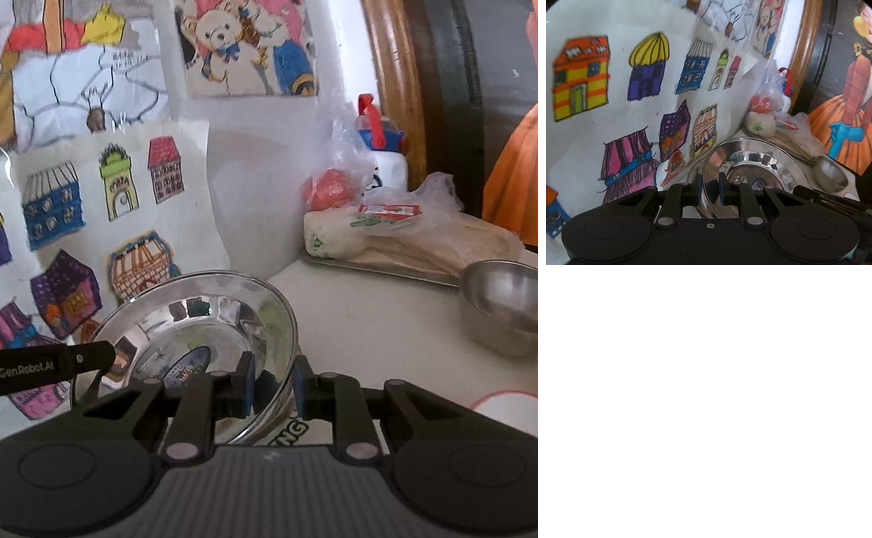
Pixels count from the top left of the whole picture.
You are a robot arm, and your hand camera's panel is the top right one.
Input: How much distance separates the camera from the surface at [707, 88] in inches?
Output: 7.8
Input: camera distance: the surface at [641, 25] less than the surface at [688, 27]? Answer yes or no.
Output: Yes
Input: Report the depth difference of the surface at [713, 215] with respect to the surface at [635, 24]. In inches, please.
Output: 2.6
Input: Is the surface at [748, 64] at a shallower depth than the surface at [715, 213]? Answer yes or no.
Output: No
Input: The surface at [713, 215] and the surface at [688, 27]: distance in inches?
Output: 7.0
